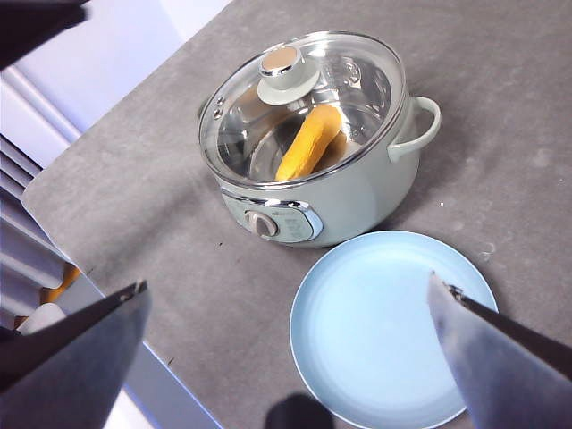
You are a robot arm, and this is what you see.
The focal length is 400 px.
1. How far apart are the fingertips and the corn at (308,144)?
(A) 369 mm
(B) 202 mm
A
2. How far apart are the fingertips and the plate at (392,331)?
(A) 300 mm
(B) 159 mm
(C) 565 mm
A
